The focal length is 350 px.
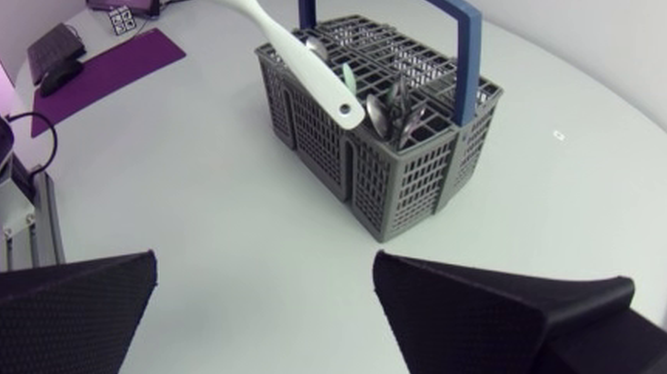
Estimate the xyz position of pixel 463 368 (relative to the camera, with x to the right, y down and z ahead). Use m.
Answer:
(0.031, 0.041, 0.068)

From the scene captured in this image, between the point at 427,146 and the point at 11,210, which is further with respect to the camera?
the point at 11,210

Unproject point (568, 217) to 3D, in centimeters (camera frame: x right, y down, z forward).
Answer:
(27.6, 3.7, 34.2)

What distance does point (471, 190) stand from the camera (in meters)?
0.371

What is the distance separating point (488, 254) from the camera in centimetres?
32.0

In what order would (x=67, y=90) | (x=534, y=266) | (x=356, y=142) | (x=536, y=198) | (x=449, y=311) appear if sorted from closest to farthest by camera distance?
(x=449, y=311) → (x=356, y=142) → (x=534, y=266) → (x=536, y=198) → (x=67, y=90)

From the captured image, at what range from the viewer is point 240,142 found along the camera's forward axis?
0.430m

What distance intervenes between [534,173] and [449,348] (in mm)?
385

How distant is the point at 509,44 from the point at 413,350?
2.294 ft

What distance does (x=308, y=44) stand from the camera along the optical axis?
0.297 m

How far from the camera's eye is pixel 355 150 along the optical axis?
286 millimetres

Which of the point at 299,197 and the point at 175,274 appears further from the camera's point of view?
the point at 299,197

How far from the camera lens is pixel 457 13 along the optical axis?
0.204 metres

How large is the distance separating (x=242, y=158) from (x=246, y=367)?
0.806ft

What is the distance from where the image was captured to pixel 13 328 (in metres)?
0.038

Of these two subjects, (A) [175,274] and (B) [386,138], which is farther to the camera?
(A) [175,274]

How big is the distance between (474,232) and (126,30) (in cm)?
91.1

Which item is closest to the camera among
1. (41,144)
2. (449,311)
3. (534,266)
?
(449,311)

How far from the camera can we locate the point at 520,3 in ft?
1.951

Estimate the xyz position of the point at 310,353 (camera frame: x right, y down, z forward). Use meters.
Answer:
(-0.014, 0.136, 0.265)

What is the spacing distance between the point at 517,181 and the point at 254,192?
0.306 meters

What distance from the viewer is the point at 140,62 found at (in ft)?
1.992

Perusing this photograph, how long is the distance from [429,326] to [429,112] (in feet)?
0.713
